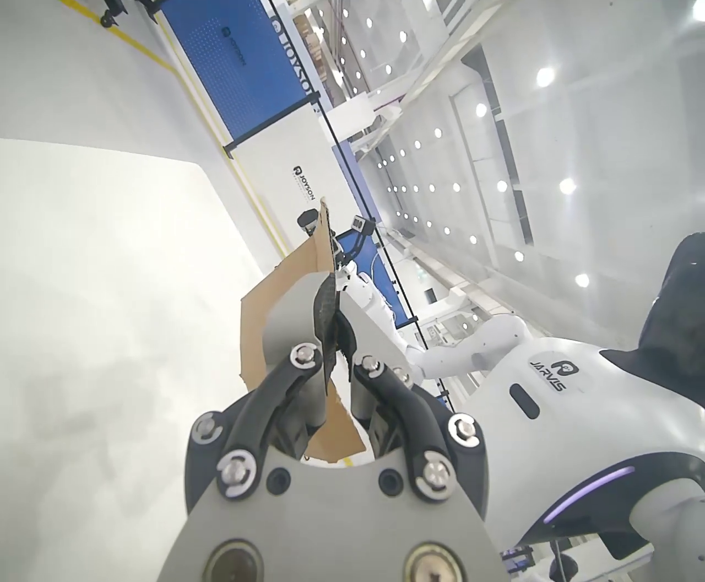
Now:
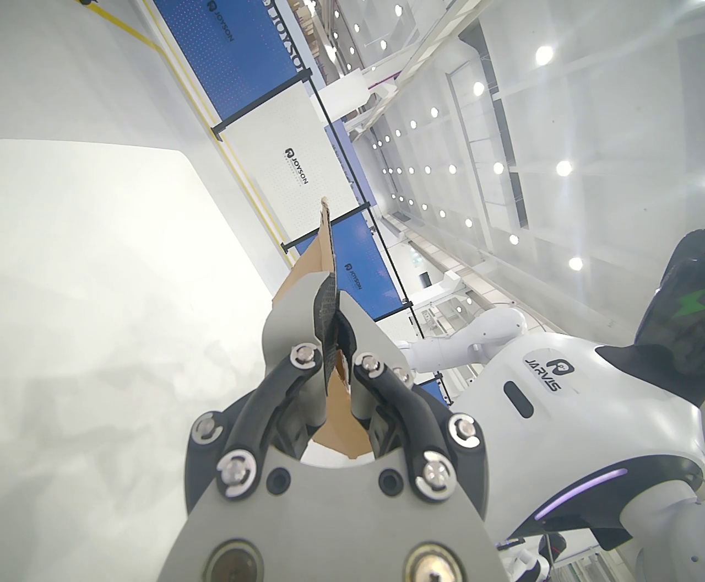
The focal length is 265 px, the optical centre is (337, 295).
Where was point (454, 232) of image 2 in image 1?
[459, 249]
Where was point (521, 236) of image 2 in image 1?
[526, 253]
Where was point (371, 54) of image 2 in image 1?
[376, 78]
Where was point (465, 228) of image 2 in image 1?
[470, 245]
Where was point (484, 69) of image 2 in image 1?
[487, 91]
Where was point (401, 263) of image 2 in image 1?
[407, 279]
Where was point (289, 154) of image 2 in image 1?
[297, 172]
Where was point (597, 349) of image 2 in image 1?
[601, 352]
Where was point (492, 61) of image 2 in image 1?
[494, 83]
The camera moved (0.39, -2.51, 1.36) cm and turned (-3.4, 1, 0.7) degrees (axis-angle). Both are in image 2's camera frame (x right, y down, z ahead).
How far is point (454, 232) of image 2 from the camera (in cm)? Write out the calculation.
Same point in image 1: (459, 249)
Lens distortion: small
Without the rotation = (459, 249) rotated by (3.4, -1, -0.7) degrees = (454, 232)
Disparity in x = 454 - 454 = 0 px, too small to triangulate
Depth: about 692.1 cm
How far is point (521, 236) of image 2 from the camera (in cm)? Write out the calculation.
Same point in image 1: (526, 253)
Lens distortion: small
Without the rotation = (526, 253) rotated by (3.4, -1, -0.7) degrees = (521, 235)
Disparity in y = 235 - 236 = -1 px, too small to triangulate
Depth: about 507.7 cm
